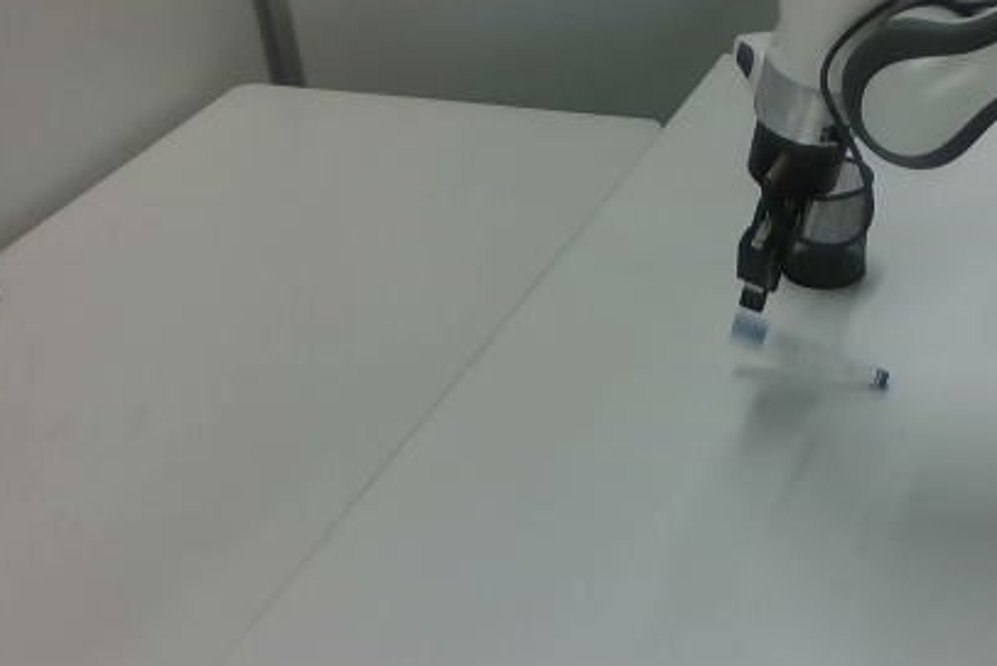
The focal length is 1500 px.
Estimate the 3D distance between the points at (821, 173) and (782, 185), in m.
0.032
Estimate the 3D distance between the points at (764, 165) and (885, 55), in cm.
20.1
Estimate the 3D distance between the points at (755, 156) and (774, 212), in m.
0.047
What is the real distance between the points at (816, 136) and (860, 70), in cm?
13.1
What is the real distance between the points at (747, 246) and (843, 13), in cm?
20.2
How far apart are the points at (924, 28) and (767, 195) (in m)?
0.231
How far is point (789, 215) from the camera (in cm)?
119.7
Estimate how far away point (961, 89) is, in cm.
96.4
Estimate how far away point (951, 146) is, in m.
0.995
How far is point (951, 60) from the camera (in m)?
0.959
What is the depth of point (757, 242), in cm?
117.7
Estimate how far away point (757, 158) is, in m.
1.169
